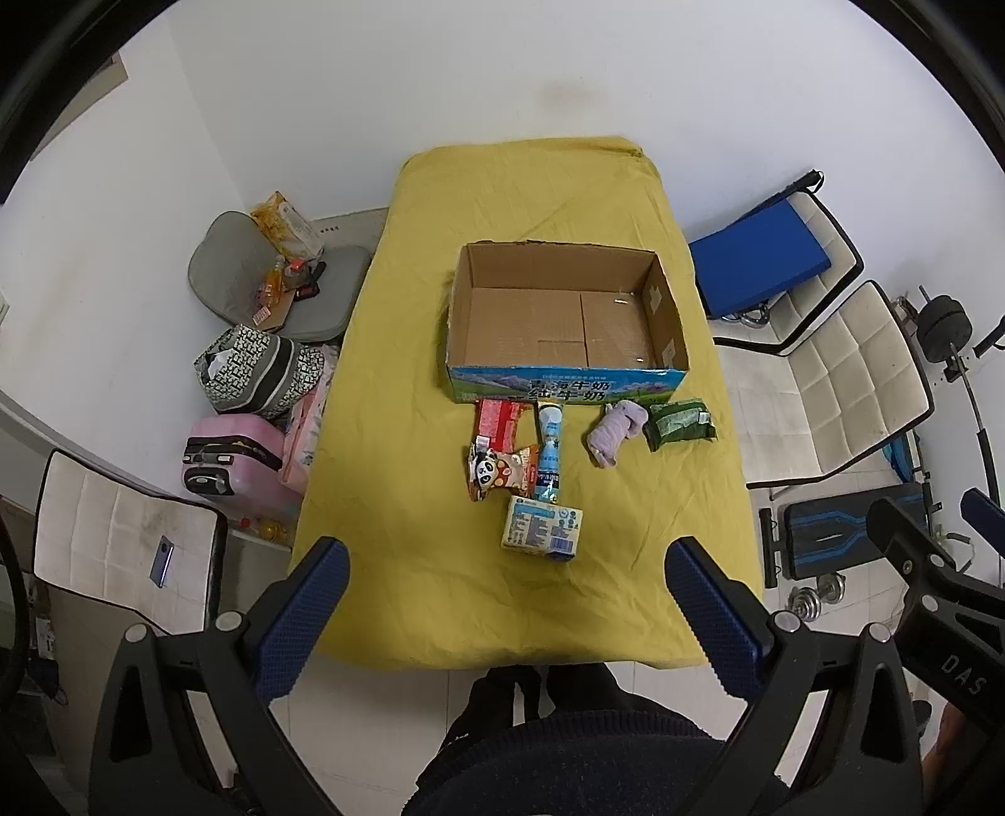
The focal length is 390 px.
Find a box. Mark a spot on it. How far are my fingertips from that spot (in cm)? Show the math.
Where the fingertips would meet: pixel (503, 517), depth ≈ 13.1 cm
Box: pixel (539, 528), depth ≈ 39.4 cm
Ahead = object depth - fingertip depth = 39.4 - 13.1 = 26.3 cm
Right of the fingertips ≈ 3.7 cm
Down from the fingertips ≈ 8.2 cm
Distance = √(ahead² + right² + down²) = √(26.3² + 3.7² + 8.2²) = 27.8 cm
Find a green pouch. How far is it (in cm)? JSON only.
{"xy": [671, 420], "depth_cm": 43.5}
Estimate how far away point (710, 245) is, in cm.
97.1
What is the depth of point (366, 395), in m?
0.503
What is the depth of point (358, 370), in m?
0.524
